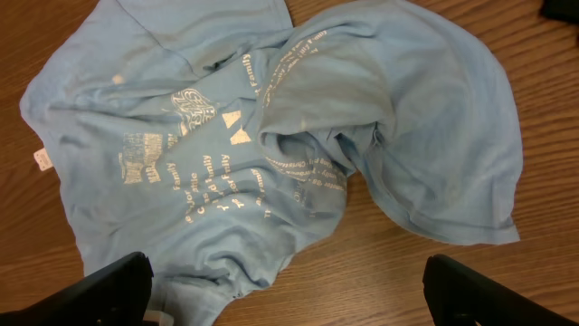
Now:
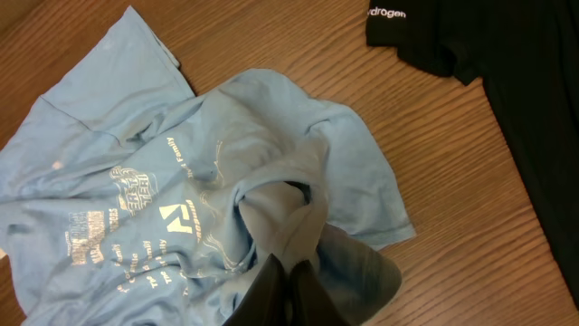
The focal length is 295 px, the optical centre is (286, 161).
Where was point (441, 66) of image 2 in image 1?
out of view
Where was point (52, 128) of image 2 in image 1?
[117, 33]
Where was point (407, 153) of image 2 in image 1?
[538, 165]
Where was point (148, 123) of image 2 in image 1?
[231, 53]
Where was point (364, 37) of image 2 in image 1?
[538, 2]
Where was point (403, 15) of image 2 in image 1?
out of view
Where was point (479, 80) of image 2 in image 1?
out of view
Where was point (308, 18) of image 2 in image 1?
out of view
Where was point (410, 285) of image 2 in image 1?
hidden
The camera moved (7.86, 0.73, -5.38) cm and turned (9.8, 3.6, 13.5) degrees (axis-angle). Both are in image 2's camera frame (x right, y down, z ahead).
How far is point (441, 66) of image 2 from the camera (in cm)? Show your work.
Same point in image 1: out of view, so can't triangulate
Depth ≈ 32.4 cm
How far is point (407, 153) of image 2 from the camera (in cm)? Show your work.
Same point in image 1: (538, 165)
Lens distortion: small
Without the rotation = (538, 165) rotated by (-9.8, -3.6, -13.5) degrees = (508, 160)
Shift in x = 508 - 407 = 101 px
Pixels from centre = 508 - 286 = 222 px
Depth = (focal length * move right - pixels from centre * move ahead) / shift = (295 * 7.86 - 222 * (-5.38)) / 101 = (2318.7 - (-1194.36)) / 101 = 3513.06 / 101 = 34.8 cm
